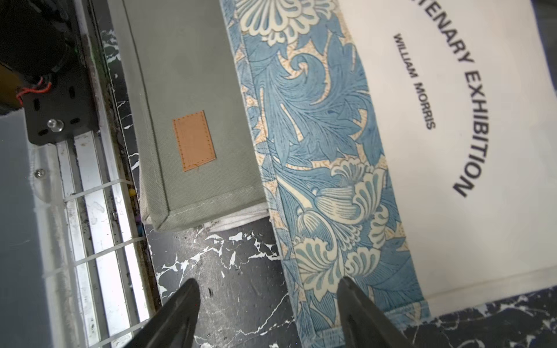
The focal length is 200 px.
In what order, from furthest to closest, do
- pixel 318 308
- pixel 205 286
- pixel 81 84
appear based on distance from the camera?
pixel 81 84
pixel 205 286
pixel 318 308

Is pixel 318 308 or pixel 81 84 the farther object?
pixel 81 84

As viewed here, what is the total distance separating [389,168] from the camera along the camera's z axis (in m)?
0.156

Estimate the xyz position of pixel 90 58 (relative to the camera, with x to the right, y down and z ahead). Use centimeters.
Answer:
(-21.8, -13.4, 23.6)

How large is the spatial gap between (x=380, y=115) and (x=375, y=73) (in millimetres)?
33

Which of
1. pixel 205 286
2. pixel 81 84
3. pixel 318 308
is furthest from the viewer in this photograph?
pixel 81 84

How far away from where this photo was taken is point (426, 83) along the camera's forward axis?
160 mm

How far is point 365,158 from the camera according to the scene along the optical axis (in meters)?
0.157

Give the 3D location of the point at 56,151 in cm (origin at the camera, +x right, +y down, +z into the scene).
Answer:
(-24.0, -2.7, 21.8)

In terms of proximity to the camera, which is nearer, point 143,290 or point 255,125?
point 255,125

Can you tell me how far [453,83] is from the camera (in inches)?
6.26

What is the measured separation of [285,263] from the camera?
0.492 ft

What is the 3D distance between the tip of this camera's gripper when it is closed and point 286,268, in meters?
0.058

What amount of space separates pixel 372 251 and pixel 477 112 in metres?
0.133

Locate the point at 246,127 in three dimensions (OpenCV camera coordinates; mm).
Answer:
(-23, -43, 183)

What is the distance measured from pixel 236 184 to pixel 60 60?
0.253 metres

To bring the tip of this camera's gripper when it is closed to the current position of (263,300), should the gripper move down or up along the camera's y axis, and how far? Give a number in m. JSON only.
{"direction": "down", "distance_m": 0.060}

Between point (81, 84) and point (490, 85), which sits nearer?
point (490, 85)

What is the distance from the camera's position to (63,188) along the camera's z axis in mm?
211

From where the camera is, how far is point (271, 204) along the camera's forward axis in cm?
15.5

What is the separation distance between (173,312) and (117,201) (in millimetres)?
189

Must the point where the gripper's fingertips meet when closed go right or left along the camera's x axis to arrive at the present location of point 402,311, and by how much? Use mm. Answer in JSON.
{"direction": "right", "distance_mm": 40}

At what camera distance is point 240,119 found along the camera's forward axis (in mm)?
185

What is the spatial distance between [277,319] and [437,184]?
17.7 centimetres

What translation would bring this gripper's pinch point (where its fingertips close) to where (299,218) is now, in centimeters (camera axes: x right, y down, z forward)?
(1.8, -2.0, 6.0)

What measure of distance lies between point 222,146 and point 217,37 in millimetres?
114

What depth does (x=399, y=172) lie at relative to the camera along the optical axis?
156mm
